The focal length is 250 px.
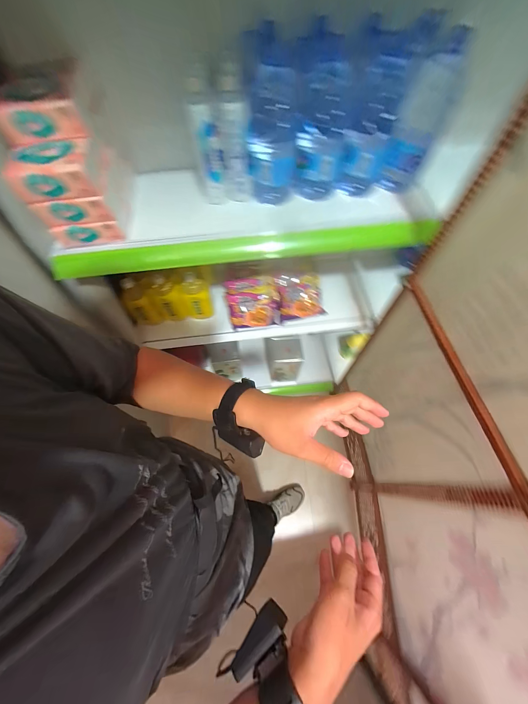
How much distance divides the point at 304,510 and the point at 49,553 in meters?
1.424

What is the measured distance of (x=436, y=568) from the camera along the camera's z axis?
73.7 cm

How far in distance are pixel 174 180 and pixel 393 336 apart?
803 mm

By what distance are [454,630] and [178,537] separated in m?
0.763

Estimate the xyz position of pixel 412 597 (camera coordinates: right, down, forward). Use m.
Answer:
(0.469, 0.774, 0.789)

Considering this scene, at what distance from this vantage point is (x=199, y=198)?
0.656 meters

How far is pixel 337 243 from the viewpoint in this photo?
0.605 m

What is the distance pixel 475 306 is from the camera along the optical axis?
1.552 feet

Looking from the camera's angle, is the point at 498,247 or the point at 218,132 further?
the point at 218,132

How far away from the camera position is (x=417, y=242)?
1.847 feet

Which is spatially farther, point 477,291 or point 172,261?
point 172,261

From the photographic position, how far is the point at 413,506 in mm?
895

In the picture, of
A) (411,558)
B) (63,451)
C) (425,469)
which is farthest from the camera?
(411,558)

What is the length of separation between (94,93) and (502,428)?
4.110 ft

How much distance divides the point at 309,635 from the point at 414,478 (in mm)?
683

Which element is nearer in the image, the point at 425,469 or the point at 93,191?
the point at 93,191

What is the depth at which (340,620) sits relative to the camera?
0.878 feet

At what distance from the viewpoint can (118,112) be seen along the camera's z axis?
0.690 meters

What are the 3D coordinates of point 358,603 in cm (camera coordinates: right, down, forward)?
(11.3, 30.0, 29.9)

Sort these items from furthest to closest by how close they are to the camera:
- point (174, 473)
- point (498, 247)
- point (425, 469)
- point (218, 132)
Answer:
1. point (425, 469)
2. point (218, 132)
3. point (498, 247)
4. point (174, 473)

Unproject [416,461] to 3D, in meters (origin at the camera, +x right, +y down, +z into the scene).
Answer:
(0.475, 0.341, 0.777)

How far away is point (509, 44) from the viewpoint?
49.8 centimetres

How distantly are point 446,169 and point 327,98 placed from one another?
0.535m
